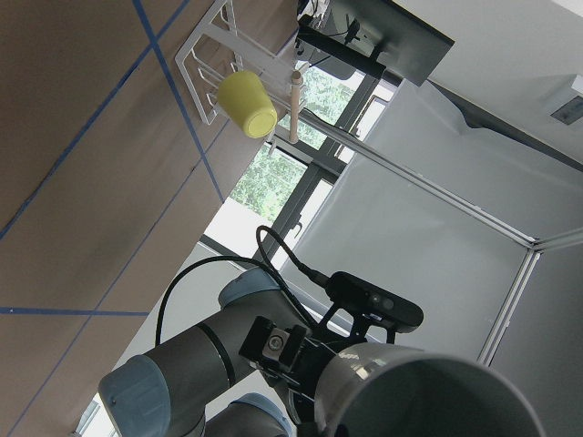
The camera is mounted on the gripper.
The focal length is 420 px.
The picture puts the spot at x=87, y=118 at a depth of 0.51 m.
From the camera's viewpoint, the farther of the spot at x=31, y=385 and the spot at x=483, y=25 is the spot at x=483, y=25.
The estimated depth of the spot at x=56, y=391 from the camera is 0.90 m.
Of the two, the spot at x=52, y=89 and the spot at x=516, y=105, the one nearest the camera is the spot at x=52, y=89.
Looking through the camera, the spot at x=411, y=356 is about 0.18 m away.
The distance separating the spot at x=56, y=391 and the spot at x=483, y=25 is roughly 2.49 m.
